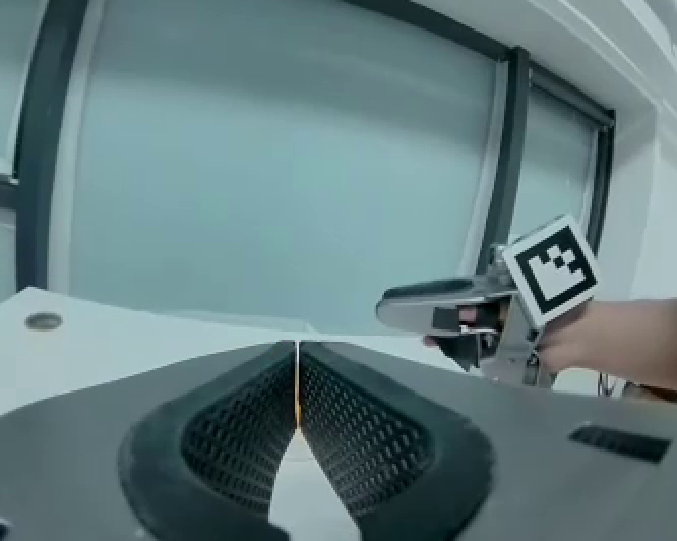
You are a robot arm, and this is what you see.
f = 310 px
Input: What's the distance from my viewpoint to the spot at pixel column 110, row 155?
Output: The camera is 76.8 cm from the spot at pixel column 110, row 155.
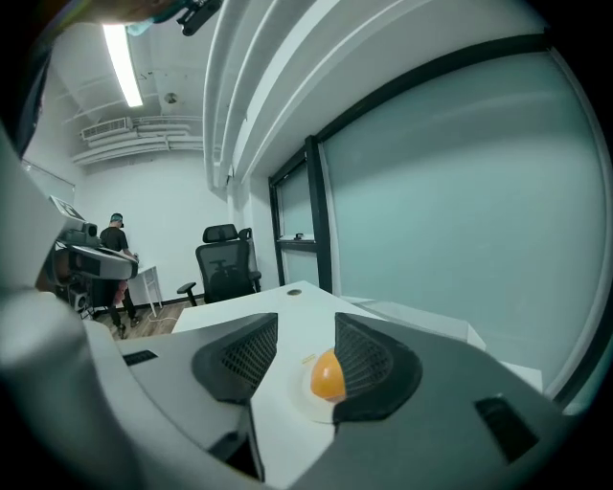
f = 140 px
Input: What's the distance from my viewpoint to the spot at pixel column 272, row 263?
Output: The camera is 195.4 cm from the spot at pixel column 272, row 263.
